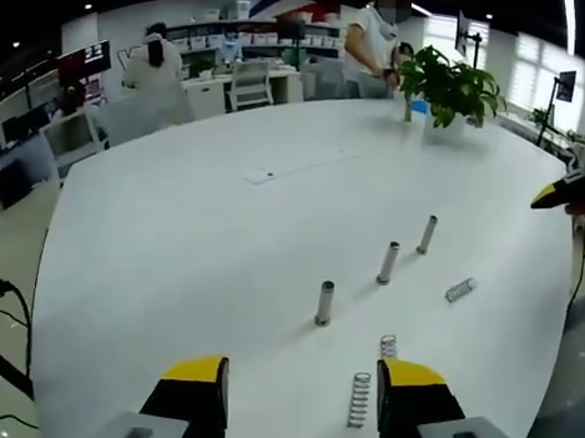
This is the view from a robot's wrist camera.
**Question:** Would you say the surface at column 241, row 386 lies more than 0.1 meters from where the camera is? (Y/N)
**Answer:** Y

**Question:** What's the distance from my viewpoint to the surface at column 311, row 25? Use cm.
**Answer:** Its depth is about 460.6 centimeters.

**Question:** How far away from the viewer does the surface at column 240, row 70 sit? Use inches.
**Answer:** The depth is 102.5 inches.

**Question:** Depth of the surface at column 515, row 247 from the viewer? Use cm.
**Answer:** Close to 34.1 centimeters.

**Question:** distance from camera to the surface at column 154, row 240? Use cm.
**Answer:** Roughly 36.2 centimeters from the viewpoint.

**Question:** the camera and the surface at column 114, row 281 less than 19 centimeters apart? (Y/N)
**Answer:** N

